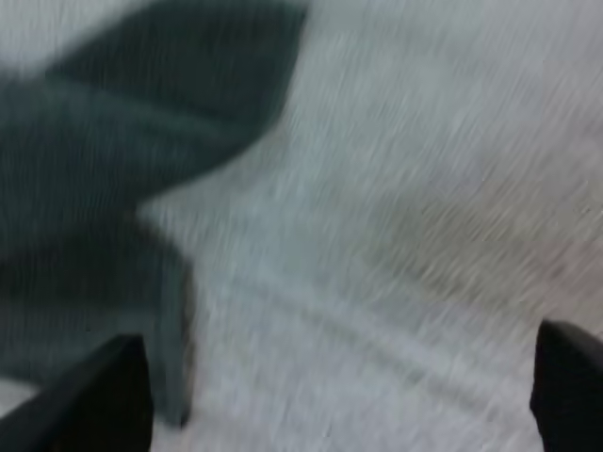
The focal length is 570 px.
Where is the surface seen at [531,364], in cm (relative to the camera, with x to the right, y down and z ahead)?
(10.1, 5.9, 26.2)

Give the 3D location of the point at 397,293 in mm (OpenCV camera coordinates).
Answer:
(43, 28, 277)

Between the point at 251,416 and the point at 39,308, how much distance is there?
5.36 inches

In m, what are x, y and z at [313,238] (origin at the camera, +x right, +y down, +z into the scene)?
(0.002, 0.002, 0.287)

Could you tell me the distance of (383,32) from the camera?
0.279m

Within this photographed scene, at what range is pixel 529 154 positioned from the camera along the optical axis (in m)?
0.262

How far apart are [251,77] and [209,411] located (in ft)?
0.574

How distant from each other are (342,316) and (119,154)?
150mm

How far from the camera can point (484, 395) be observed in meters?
0.267

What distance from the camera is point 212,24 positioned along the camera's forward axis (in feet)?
0.986

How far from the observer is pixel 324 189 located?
0.937ft

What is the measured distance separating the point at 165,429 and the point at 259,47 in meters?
0.207

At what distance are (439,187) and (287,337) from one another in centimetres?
10.5

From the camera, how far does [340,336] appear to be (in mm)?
284

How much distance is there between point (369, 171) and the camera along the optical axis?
28.0 centimetres

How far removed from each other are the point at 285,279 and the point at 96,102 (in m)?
0.144

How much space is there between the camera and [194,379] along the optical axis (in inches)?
11.94

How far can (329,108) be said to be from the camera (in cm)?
28.5
